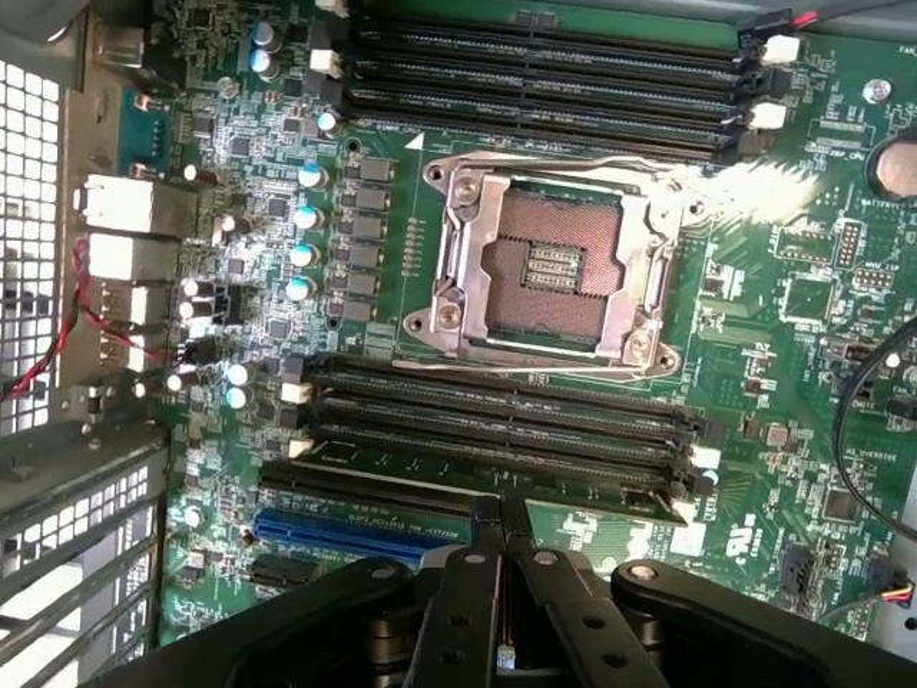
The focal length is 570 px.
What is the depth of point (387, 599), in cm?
9.6
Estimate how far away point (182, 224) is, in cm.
20.9
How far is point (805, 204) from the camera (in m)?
0.194
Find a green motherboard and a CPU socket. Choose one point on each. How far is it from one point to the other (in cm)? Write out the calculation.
Green motherboard: at (794, 265), depth ≈ 19.7 cm
CPU socket: at (559, 247), depth ≈ 20.3 cm
Gap across the image ≈ 8.3 cm
Depth gap = 20.3 - 19.7 = 0.6 cm
Total distance = √(gap across the image² + depth gap²) = √(8.3² + 0.6²) = 8.3 cm
